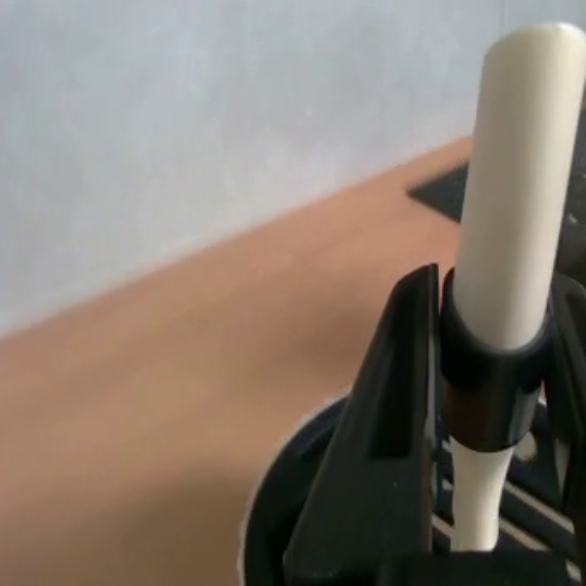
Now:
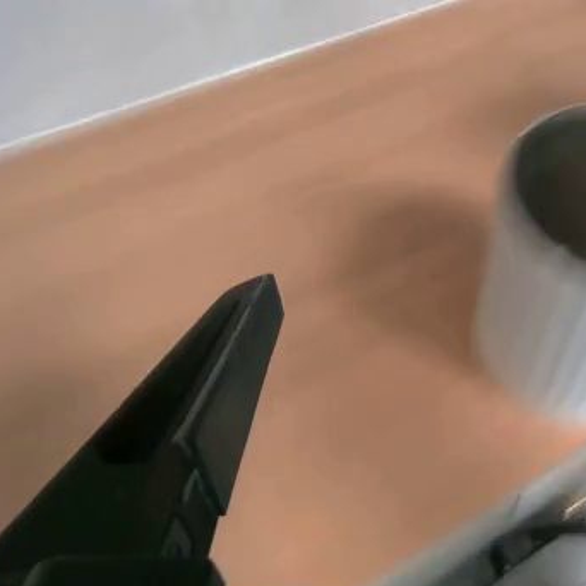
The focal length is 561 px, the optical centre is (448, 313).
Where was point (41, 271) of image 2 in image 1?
out of view
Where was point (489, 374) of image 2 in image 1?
out of view
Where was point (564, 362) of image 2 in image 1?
out of view
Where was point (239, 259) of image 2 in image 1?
out of view
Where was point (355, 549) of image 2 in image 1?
out of view
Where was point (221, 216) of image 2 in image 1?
out of view
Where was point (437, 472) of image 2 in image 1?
out of view
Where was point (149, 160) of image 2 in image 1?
out of view
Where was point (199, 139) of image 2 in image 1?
out of view
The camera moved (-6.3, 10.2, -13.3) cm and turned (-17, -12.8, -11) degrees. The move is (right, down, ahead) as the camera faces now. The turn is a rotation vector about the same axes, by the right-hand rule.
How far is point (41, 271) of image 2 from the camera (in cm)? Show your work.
Match in image 1: out of view, so can't triangulate
Depth by eye ≈ 52.5 cm
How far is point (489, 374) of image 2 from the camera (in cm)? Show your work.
Match in image 1: out of view, so can't triangulate
Depth by eye ≈ 49.1 cm
